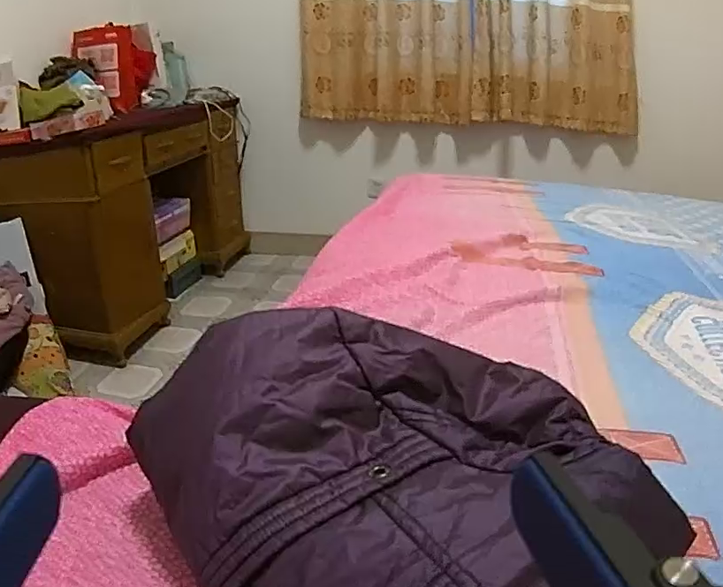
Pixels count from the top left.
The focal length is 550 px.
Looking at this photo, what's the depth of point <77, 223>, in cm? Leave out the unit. 134.5
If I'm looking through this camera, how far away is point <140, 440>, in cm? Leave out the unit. 31.0
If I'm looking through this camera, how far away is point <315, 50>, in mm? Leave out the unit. 2014
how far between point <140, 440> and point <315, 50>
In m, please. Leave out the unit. 2.012
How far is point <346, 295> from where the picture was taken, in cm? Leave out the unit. 63.9
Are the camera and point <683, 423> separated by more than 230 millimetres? yes
